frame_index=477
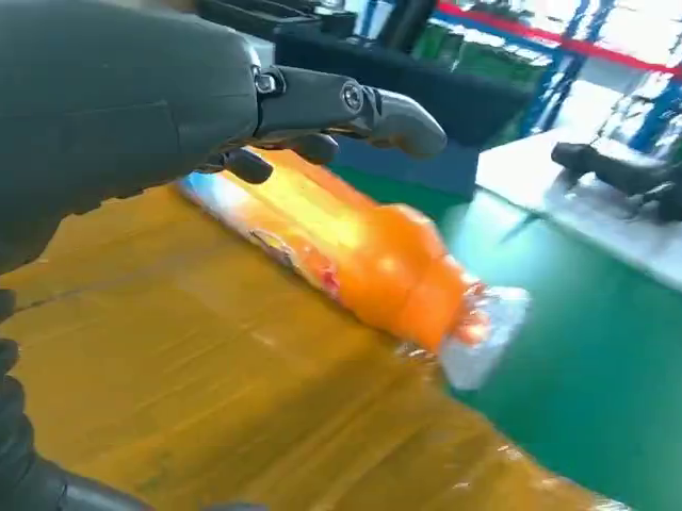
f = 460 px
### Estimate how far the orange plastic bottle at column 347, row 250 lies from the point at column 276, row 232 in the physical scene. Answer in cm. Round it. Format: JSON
{"result_cm": 5}

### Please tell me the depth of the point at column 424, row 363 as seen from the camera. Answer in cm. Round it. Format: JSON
{"result_cm": 27}

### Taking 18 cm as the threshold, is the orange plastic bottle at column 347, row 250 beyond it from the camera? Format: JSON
{"result": true}

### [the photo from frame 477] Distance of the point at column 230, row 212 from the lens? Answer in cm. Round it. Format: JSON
{"result_cm": 30}

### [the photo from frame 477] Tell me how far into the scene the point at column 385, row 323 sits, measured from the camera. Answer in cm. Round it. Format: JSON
{"result_cm": 26}

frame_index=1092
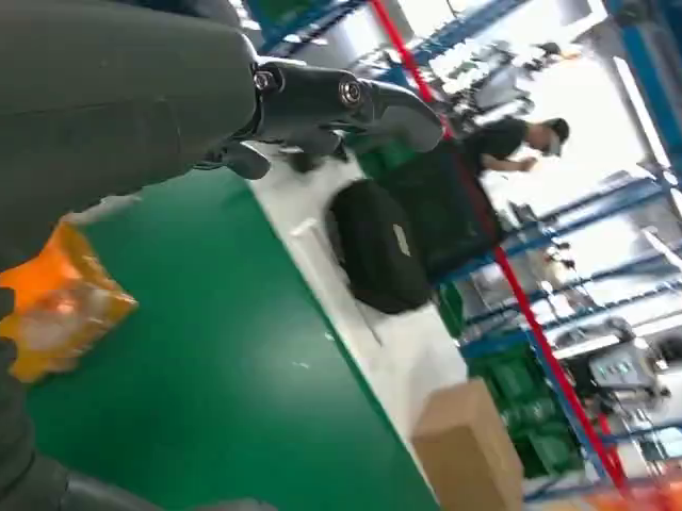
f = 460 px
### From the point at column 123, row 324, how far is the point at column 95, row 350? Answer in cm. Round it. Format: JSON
{"result_cm": 4}

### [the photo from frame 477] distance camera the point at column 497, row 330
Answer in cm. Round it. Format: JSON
{"result_cm": 23}

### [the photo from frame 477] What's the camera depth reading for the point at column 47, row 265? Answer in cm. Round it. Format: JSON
{"result_cm": 26}

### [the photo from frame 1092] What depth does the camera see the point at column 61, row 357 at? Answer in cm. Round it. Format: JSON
{"result_cm": 35}

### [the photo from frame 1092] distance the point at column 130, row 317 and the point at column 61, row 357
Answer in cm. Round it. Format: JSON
{"result_cm": 9}

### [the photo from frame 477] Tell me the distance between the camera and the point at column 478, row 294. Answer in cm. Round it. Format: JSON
{"result_cm": 25}

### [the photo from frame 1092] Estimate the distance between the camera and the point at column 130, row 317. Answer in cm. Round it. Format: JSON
{"result_cm": 44}

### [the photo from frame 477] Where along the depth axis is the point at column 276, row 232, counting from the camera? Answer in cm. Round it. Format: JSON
{"result_cm": 28}

